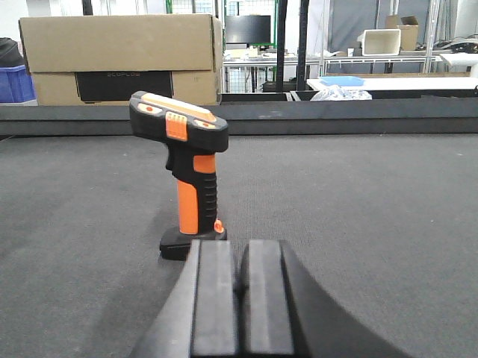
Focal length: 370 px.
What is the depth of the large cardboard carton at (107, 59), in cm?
93.5
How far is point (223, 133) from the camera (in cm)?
38.0
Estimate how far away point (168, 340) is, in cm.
7.5
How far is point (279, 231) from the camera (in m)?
0.48
